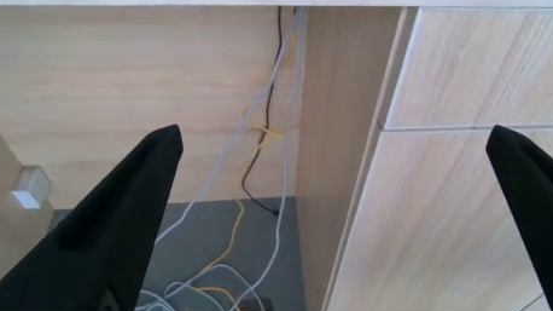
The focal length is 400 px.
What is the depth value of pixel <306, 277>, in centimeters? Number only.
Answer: 102.5
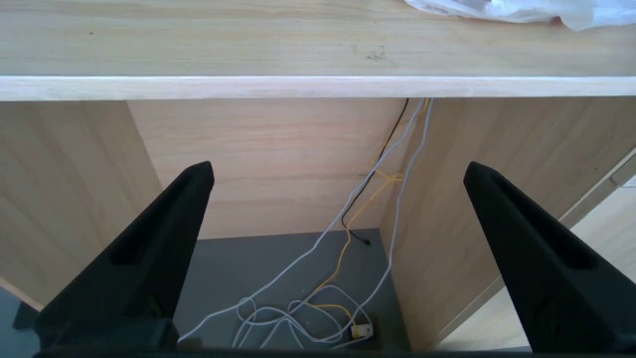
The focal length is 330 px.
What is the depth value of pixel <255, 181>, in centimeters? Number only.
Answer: 100.5
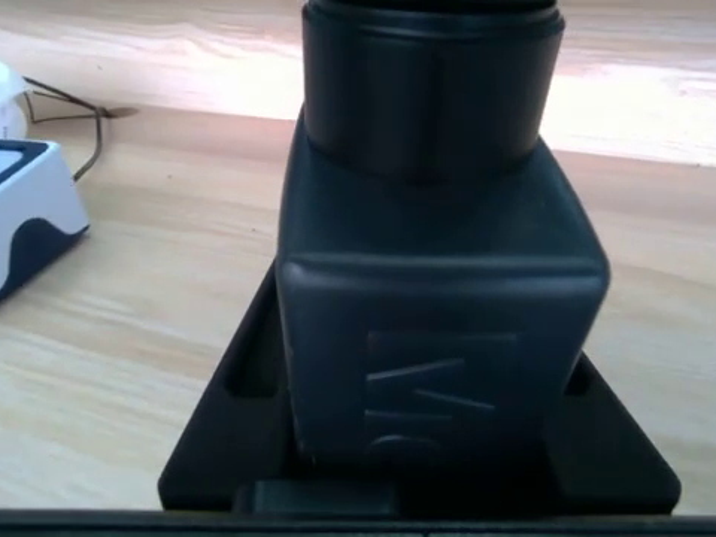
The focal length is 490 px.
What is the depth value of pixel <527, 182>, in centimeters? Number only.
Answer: 6.6
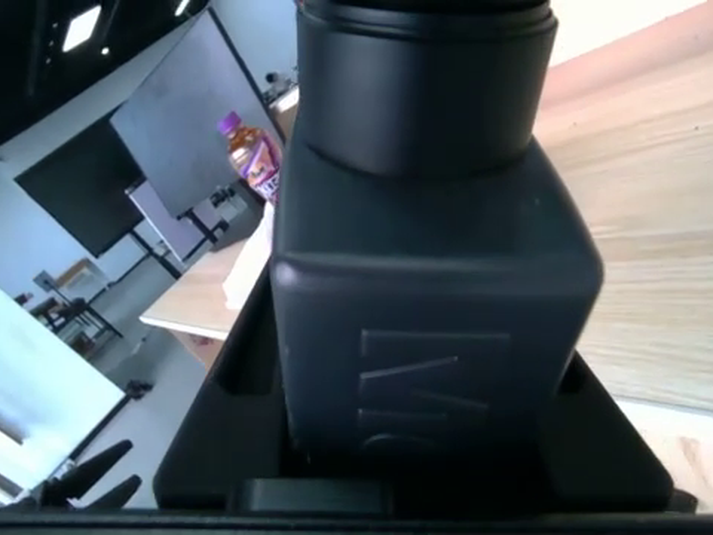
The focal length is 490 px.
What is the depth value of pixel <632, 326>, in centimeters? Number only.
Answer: 27.0
